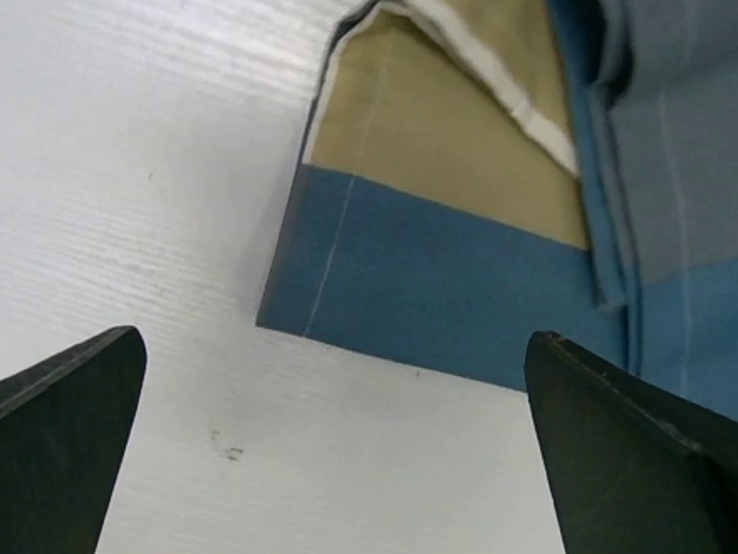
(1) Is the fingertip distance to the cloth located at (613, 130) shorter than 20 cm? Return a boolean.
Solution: True
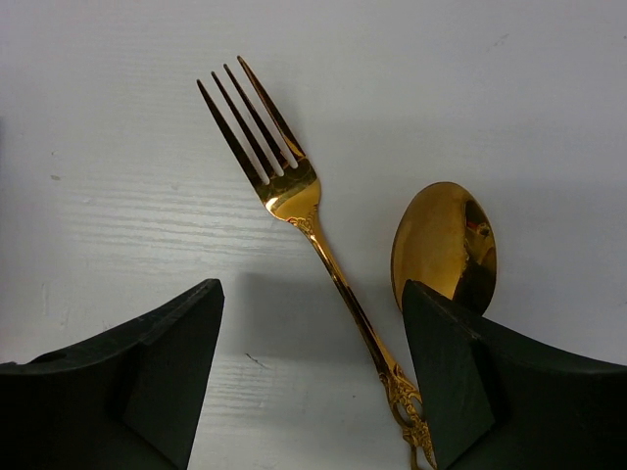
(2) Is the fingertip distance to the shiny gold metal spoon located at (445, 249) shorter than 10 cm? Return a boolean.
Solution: True
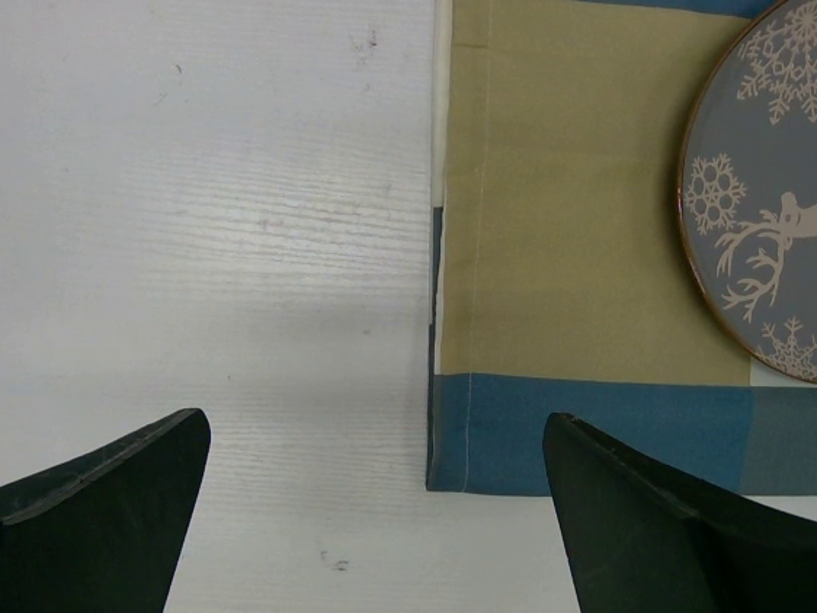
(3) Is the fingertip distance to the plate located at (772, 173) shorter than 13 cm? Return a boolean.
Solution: False
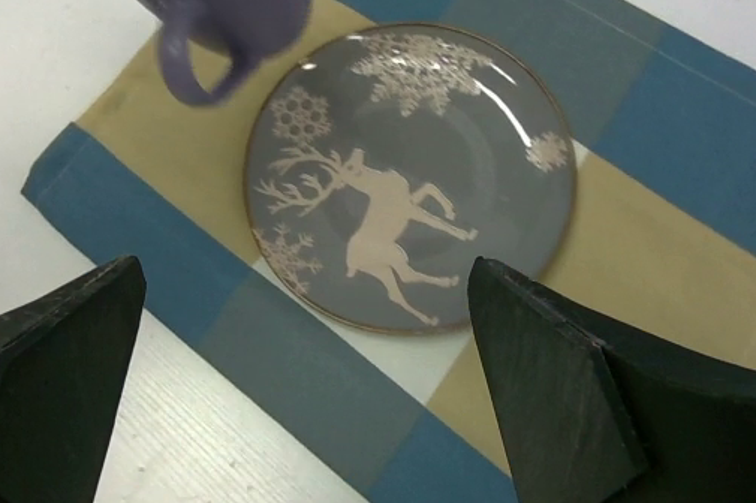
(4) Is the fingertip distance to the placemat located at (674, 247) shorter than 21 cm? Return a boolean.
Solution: False
